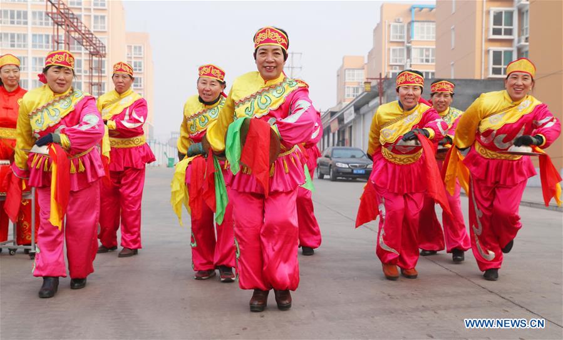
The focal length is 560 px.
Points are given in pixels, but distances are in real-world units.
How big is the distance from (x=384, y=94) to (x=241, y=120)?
103 ft

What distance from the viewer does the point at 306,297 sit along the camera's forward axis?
15.6 ft

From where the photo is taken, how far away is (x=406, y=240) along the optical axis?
5590 mm

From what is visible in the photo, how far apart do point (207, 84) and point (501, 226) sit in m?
3.24

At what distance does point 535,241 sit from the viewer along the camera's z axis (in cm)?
809

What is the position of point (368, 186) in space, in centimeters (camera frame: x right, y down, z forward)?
(94, 18, 602)

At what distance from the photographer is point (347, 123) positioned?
160ft

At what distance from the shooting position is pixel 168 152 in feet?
247

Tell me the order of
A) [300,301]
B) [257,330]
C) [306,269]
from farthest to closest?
[306,269] → [300,301] → [257,330]

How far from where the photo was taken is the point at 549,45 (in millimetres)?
21328

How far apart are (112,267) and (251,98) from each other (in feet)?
9.27

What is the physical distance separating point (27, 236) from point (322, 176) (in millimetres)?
20584

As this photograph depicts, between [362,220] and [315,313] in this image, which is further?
[362,220]

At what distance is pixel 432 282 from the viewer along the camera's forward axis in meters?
5.34

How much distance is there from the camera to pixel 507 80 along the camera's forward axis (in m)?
5.45

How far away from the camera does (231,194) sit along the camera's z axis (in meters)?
4.44

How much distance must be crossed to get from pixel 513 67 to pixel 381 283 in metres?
2.45

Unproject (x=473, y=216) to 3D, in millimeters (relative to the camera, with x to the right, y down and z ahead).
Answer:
(1971, 482, 5719)

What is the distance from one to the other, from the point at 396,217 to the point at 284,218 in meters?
1.71

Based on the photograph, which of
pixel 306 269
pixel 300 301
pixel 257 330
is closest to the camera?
pixel 257 330

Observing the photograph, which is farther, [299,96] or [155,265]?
[155,265]

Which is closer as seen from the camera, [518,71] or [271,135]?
[271,135]

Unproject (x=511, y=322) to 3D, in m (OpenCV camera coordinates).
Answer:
(1.67, 1.11, 4.06)
